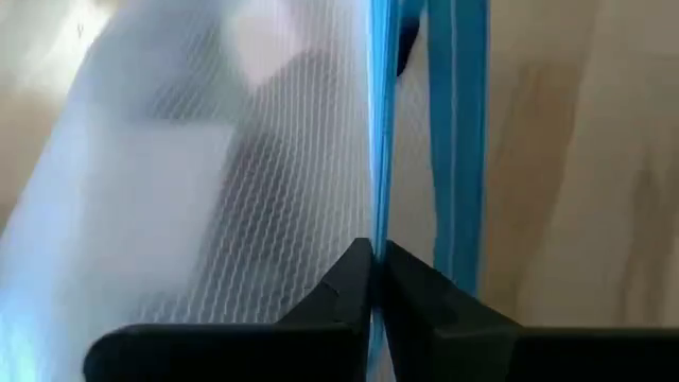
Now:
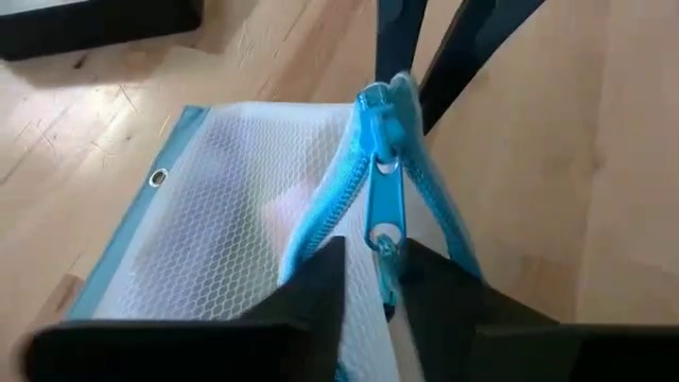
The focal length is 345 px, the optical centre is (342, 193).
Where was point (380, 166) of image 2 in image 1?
moved
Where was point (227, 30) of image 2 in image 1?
out of view
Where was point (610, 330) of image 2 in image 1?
on the gripper
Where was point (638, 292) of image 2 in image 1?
[652, 85]
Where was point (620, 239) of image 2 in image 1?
[638, 33]
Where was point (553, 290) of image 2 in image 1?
[557, 92]
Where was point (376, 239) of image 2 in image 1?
moved
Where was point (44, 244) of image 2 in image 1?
[38, 106]
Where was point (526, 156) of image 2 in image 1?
out of view
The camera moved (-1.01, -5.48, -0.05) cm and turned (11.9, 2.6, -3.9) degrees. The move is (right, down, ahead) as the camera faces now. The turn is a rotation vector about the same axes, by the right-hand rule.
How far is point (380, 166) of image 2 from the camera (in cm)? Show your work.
Match in image 1: it moved, so can't triangulate
Depth ≈ 8.4 cm
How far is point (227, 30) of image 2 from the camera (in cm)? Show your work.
Match in image 1: out of view, so can't triangulate
Depth ≈ 27.9 cm
